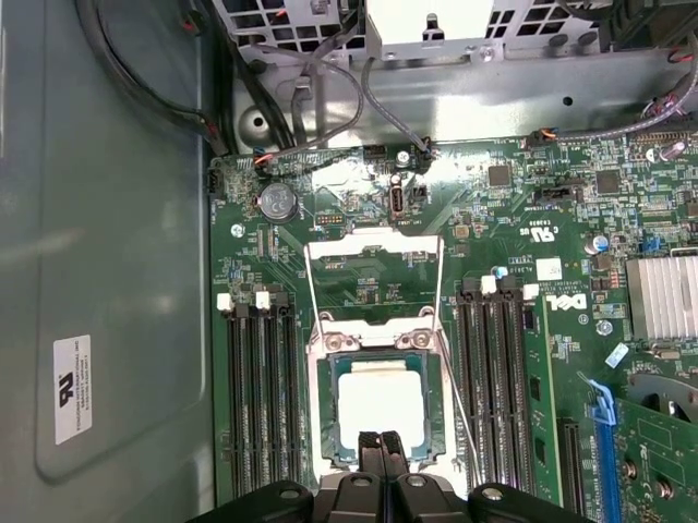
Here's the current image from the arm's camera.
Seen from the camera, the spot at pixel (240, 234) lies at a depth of 24.1 cm.
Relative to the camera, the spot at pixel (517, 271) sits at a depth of 23.2 cm.
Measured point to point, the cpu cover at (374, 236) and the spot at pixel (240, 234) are 7.5 cm apart.
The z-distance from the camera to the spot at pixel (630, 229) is 23.1 cm.
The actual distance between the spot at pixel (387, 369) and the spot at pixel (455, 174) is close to 11.2 cm.
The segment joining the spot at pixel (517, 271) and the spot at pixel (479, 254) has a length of 2.2 cm.
